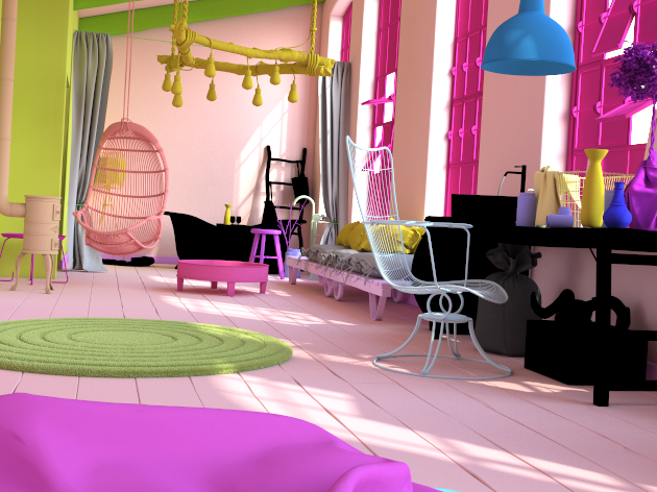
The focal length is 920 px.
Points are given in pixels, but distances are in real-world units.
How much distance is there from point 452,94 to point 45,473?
25.2 feet

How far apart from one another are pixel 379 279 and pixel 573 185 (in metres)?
2.29

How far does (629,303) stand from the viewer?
17.1ft

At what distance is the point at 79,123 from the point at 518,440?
8317 millimetres

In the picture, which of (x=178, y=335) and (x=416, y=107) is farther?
(x=416, y=107)

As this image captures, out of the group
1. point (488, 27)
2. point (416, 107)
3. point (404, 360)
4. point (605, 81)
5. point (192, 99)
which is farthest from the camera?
point (192, 99)

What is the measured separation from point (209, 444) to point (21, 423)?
31 cm

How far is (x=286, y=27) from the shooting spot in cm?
1313

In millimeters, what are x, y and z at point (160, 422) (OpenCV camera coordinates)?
(-267, 280, 1472)

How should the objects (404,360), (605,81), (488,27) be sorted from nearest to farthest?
(404,360) → (605,81) → (488,27)

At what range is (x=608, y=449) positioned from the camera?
3395 millimetres

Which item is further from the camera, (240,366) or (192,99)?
(192,99)

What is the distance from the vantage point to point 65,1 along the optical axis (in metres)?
9.30

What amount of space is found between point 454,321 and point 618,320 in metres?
0.90

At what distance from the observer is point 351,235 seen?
9.27m

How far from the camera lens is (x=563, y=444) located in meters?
3.43

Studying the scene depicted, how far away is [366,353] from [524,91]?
2449 millimetres

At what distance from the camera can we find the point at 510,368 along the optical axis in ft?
17.0

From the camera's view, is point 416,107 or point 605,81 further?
point 416,107

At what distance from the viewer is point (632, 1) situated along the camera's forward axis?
575 cm

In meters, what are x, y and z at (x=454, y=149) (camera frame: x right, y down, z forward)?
(1.17, -0.90, 8.55)

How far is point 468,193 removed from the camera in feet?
26.8

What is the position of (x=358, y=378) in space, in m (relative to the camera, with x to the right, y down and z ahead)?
(0.15, 0.66, 4.58)
